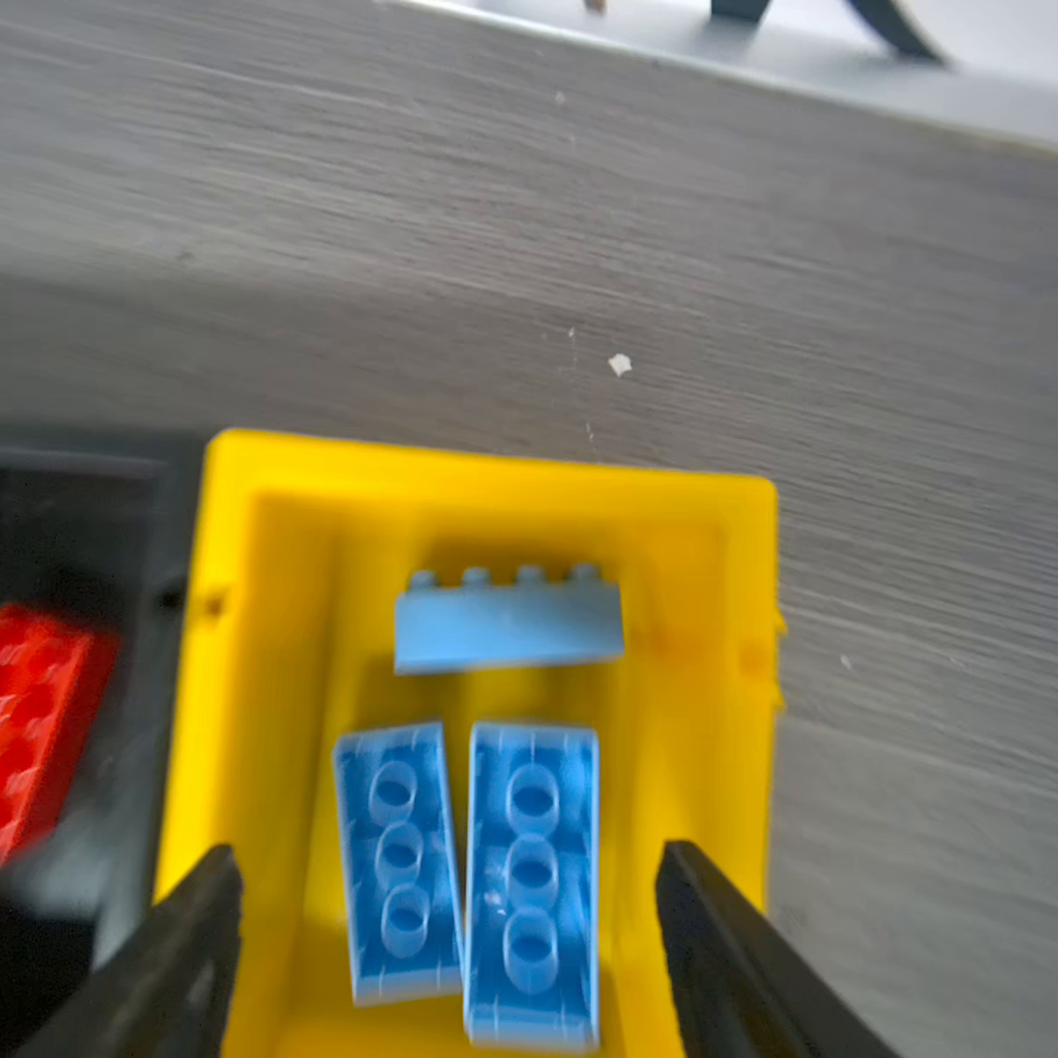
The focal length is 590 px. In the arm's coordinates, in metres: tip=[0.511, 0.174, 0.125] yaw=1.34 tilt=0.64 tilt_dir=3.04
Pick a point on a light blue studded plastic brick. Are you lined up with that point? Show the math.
Light blue studded plastic brick: pixel (530, 997)
Spot straight below the gripper: (471, 790)
Offset right in the image ≈ 0.013 m
Offset up in the image ≈ -0.044 m
Image right, in the arm's axes = (cos(yaw), sin(yaw)) = (cos(1.34), sin(1.34)) = (0.229, 0.973)
Image up, in the arm's axes = (-sin(yaw), cos(yaw)) = (-0.973, 0.229)
Move = offset right * image right + offset up * image up = 0.013 * (0.229, 0.973) + (-0.044) * (-0.973, 0.229) = (0.046, 0.003) m
New position = tip + move = (0.511, 0.174) + (0.046, 0.003) = (0.557, 0.177) m
Length of the move = sqrt(0.046^2 + 0.003^2) = 0.046 m
Lined up (within 0.02 m)? 0.046 >= 0.02, so no
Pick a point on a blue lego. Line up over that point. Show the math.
Blue lego: pixel (530, 622)
Spot straight below the gripper: (471, 790)
Offset right in the image ≈ 0.015 m
Offset up in the image ≈ 0.038 m
Image right, in the arm's axes = (cos(yaw), sin(yaw)) = (cos(1.34), sin(1.34)) = (0.229, 0.973)
Image up, in the arm's axes = (-sin(yaw), cos(yaw)) = (-0.973, 0.229)
Move = offset right * image right + offset up * image up = 0.015 * (0.229, 0.973) + 0.038 * (-0.973, 0.229) = (-0.034, 0.023) m
New position = tip + move = (0.511, 0.174) + (-0.034, 0.023) = (0.477, 0.197) m
Length of the move = sqrt((-0.034)^2 + 0.023^2) = 0.041 m
Lined up before moving (within 0.02 m)? 0.041 >= 0.02, so no
